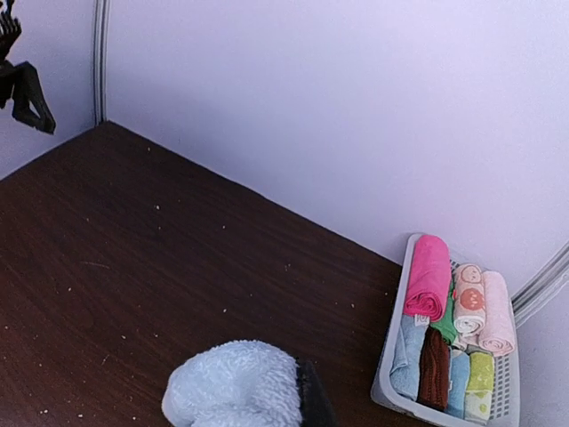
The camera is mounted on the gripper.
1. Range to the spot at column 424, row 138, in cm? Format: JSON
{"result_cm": 47.3}
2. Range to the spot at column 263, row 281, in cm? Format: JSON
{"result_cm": 50.1}
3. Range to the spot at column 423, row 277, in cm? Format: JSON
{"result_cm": 43.3}
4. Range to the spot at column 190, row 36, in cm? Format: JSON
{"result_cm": 53.0}
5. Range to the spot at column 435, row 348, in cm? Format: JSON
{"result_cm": 39.3}
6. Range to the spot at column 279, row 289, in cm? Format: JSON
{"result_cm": 49.7}
